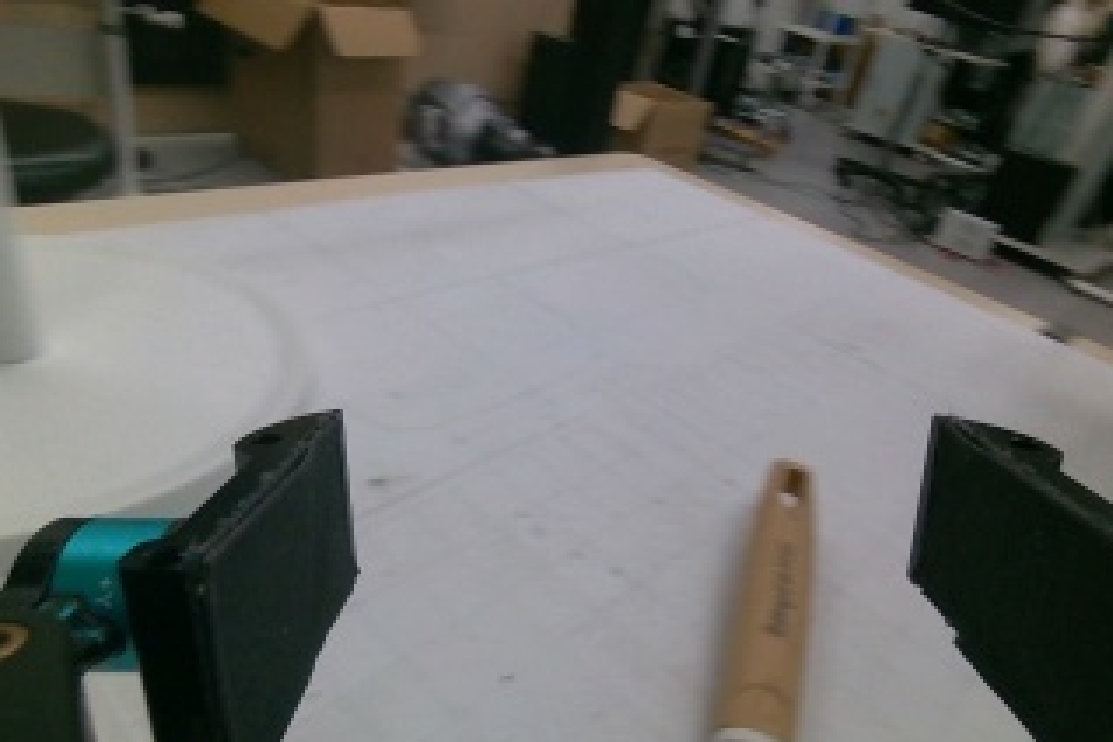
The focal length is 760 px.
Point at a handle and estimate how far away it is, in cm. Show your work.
Pixel: (754, 712)
Endpoints: (739, 613), (805, 623)
Apparent span = sqrt((805 - 739)^2 + (623 - 613)^2) = 67 px
Real span ≈ 1.9 cm
Depth = focal length * real span / apparent span = 760 * 1.9 / 67 = 21.6 cm
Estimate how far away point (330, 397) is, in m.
0.31
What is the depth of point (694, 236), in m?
0.57
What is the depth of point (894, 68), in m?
3.65
